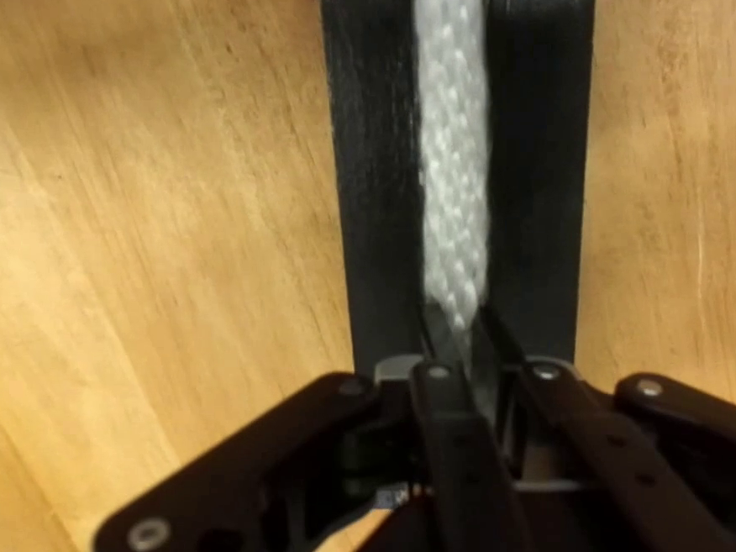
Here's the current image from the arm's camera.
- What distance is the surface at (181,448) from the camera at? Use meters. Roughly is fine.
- 0.28 m
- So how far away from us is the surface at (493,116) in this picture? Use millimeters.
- 161 mm
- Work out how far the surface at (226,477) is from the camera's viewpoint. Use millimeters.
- 94 mm
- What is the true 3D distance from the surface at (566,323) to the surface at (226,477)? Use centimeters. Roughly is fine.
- 12 cm
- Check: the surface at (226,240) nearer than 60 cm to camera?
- yes
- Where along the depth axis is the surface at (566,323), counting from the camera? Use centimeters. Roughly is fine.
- 18 cm
